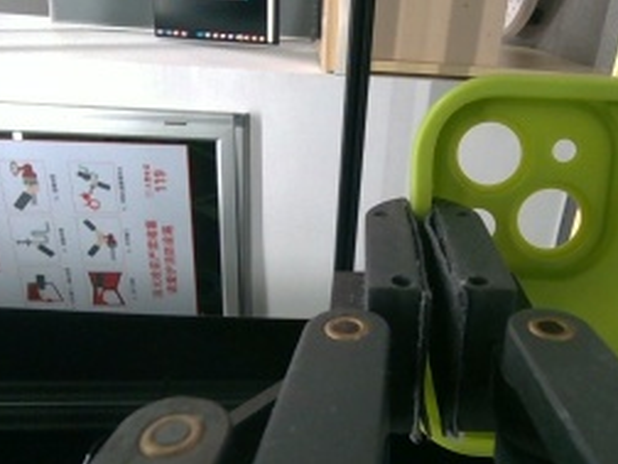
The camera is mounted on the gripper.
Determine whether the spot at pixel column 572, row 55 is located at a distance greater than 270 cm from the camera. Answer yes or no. No.
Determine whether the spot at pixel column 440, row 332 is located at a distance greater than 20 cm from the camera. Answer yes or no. No.
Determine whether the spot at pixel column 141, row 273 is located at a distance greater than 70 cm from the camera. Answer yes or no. Yes.
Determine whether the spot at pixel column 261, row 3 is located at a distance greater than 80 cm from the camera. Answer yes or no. Yes.
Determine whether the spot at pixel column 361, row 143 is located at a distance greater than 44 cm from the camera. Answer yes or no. Yes.
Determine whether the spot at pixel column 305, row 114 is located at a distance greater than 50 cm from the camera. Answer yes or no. Yes.
